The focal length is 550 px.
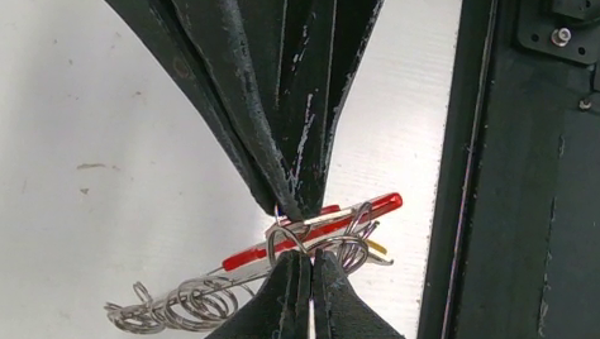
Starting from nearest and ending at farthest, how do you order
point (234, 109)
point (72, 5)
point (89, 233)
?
1. point (234, 109)
2. point (89, 233)
3. point (72, 5)

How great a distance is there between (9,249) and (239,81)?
28.0 cm

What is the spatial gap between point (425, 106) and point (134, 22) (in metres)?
0.295

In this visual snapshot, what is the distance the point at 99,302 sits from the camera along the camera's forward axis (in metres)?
0.344

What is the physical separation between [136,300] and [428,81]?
0.824 ft

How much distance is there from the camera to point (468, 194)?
1.307 ft

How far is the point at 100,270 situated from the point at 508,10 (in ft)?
1.142

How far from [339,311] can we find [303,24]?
0.075 m

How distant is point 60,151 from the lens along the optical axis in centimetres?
35.7

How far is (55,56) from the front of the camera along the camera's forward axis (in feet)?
1.203

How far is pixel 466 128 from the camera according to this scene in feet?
1.336

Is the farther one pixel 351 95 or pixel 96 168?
pixel 351 95

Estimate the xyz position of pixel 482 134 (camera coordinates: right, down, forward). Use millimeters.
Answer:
(135, -25, 403)

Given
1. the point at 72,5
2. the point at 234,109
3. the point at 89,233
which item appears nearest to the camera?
the point at 234,109

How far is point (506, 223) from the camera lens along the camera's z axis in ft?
1.285

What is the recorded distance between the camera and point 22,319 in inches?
13.25

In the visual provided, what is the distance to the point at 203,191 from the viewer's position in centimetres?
36.4

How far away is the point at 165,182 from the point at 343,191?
0.391 ft

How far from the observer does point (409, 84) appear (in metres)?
0.398

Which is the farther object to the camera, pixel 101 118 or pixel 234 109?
pixel 101 118

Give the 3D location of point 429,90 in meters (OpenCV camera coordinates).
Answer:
(0.094, -0.057, 0.399)

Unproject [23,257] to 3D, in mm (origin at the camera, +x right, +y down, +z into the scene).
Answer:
(-171, 55, 343)
